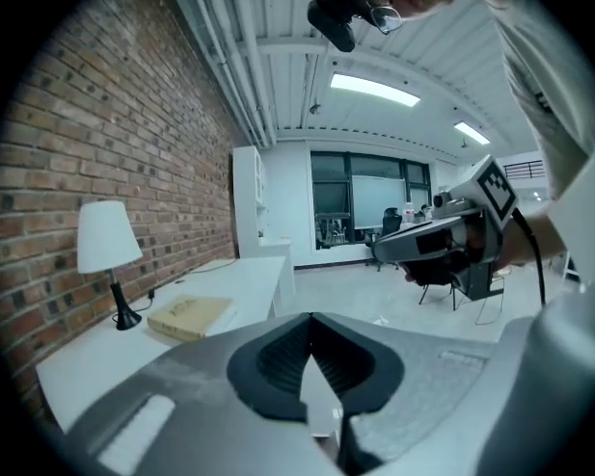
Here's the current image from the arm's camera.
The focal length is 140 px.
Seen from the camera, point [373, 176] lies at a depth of 2.98 m.
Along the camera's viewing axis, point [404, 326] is 1.01 m out.
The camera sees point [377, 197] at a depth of 3.04 m.
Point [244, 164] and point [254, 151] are 0.18 m apart.
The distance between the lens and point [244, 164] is 1.48 m.
